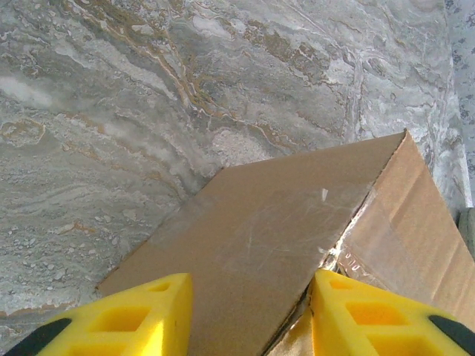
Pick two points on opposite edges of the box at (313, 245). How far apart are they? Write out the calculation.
True size ≈ 20.4 cm
Opposite edges: (113, 271), (455, 227)
Apparent size = √((455 - 113)² + (271 - 227)²) = 345 px
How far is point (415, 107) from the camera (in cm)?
45.6
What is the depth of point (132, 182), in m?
0.215
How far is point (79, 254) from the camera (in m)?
0.193
